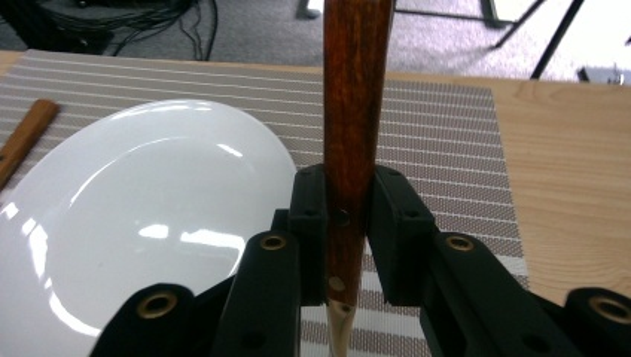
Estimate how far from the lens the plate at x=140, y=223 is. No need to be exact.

22 cm

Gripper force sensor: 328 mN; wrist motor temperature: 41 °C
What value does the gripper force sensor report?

328 mN

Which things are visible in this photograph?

Plate, striped mat, wooden handles, gripper fingers, table, cables

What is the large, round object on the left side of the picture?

It is a glossy white plate.

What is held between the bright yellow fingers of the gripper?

The gripper's fingers are black rather than yellow, and they hold a reddish-brown wooden handle.

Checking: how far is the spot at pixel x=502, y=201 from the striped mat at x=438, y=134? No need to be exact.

7 cm

